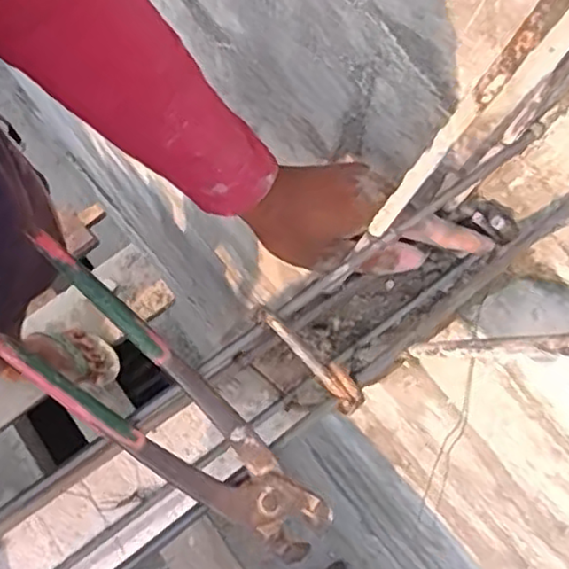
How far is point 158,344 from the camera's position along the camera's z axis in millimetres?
339

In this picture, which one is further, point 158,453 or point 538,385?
point 538,385

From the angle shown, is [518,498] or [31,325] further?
[31,325]

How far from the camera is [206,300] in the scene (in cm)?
226.2

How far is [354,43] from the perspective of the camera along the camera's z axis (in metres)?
0.512

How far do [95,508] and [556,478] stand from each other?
48.6 centimetres

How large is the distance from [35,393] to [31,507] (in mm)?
969

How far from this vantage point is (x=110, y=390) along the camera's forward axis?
1.334 meters

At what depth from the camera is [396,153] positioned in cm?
57.0

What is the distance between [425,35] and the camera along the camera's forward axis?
441mm

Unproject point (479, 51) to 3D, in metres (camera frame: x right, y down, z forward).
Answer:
(0.115, -0.141, 0.415)

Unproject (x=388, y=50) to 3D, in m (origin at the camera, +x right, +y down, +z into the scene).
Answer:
(0.072, -0.168, 0.483)

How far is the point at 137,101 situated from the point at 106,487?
0.268 m

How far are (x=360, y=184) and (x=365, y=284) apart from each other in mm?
71

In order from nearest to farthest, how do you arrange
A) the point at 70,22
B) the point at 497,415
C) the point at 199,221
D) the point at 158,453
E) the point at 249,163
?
1. the point at 158,453
2. the point at 70,22
3. the point at 249,163
4. the point at 497,415
5. the point at 199,221

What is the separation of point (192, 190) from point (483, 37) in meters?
0.213

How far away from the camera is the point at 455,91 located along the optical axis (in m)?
0.456

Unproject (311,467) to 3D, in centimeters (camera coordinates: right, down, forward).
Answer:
(7.4, 58.1, 224.4)

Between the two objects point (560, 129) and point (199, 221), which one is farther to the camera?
point (199, 221)

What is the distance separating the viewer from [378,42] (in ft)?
1.595

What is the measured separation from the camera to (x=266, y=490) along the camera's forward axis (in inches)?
13.02

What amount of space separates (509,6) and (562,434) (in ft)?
1.380

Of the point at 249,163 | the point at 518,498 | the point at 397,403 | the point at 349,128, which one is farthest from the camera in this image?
the point at 397,403
